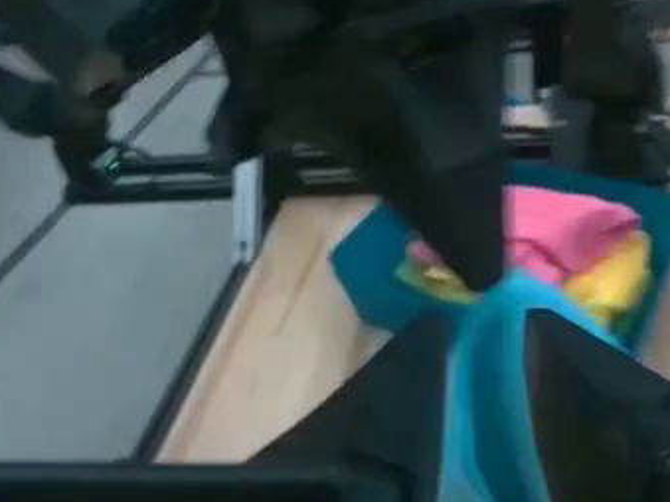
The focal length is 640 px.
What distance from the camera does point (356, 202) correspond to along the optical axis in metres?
0.704

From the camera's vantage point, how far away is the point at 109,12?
14.9 cm

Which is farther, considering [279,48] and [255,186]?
[255,186]

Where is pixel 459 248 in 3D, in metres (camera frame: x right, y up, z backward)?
(0.034, 0.001, -0.173)

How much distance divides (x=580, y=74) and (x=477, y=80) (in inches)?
16.70

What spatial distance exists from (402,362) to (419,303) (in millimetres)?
431

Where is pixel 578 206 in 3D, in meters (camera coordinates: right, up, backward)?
(0.187, 0.034, -0.472)

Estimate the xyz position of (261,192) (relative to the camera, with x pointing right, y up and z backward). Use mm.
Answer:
(-78, 65, -726)

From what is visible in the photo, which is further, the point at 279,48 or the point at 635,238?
the point at 635,238

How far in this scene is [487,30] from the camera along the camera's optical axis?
168 mm

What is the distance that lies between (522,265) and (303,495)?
0.434 m

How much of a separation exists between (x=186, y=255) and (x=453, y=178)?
0.652 metres

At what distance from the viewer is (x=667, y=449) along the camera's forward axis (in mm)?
57

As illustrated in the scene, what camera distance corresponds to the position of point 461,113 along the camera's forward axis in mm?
169

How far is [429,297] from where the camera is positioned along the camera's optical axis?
50.2 centimetres

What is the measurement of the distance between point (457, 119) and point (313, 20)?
47 millimetres

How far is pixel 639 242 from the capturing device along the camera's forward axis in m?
0.472

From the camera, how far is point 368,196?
2.332 ft

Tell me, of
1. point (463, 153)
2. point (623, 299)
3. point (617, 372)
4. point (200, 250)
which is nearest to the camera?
point (617, 372)

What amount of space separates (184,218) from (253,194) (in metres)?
0.195

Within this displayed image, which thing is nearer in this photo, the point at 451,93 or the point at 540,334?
the point at 540,334

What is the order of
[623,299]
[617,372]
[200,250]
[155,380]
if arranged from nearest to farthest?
[617,372]
[623,299]
[155,380]
[200,250]

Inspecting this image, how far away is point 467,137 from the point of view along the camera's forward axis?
0.169m
